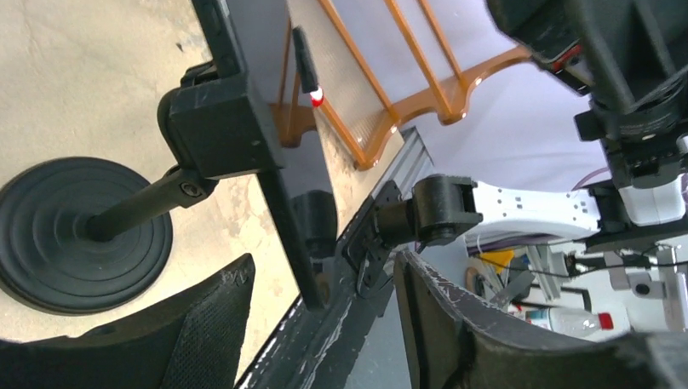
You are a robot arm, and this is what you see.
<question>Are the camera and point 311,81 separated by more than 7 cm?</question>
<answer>yes</answer>
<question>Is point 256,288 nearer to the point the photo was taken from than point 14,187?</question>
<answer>no</answer>
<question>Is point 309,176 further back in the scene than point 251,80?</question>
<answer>yes</answer>
